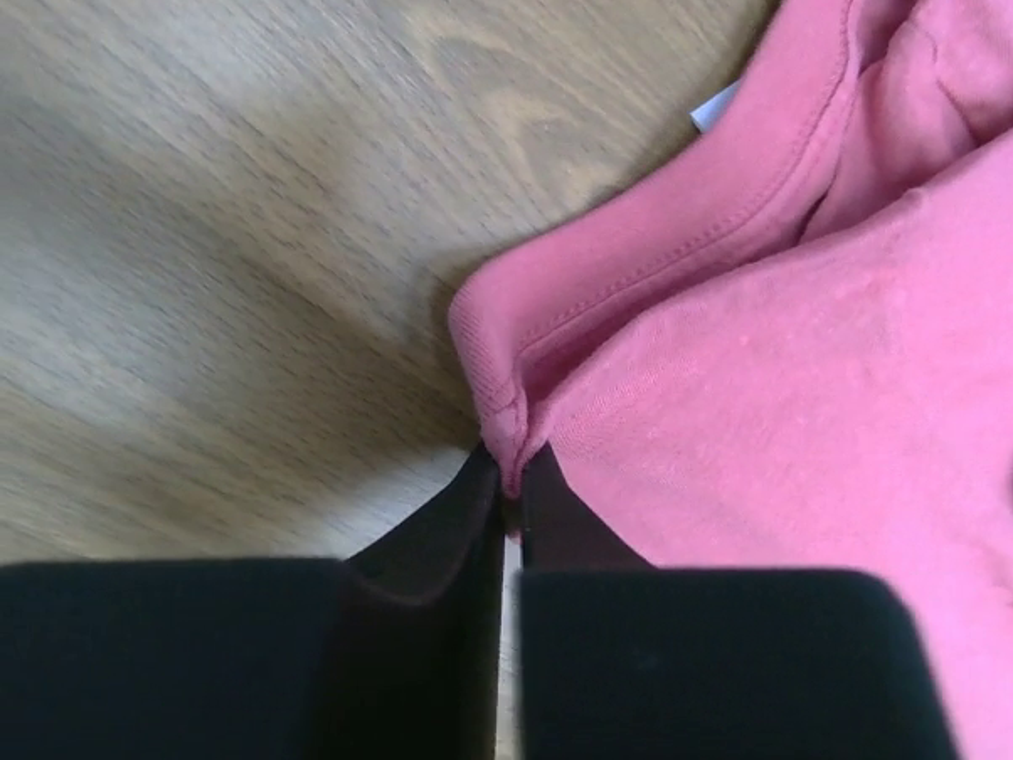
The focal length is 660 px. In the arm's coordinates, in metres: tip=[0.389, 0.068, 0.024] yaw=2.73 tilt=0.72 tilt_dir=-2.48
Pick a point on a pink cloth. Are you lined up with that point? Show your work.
Pink cloth: pixel (795, 355)
Spot straight below the gripper: (504, 437)
Gap right in the picture ≈ 0.079 m
Gap up in the picture ≈ 0.013 m
Picture right, in the arm's axes = (cos(yaw), sin(yaw)) = (cos(2.73), sin(2.73)) = (-0.916, 0.400)
Picture up, in the arm's axes = (-sin(yaw), cos(yaw)) = (-0.400, -0.916)
Move = gap right · picture right + gap up · picture up = 0.079 · (-0.916, 0.400) + 0.013 · (-0.400, -0.916) = (-0.078, 0.020) m
Goal = tip + move = (0.389, 0.068) + (-0.078, 0.020) = (0.311, 0.088) m
Length of the move = √((-0.078)² + 0.020²) = 0.081 m
Lined up (within 0.02 m)? 0.081 ≥ 0.02, so no
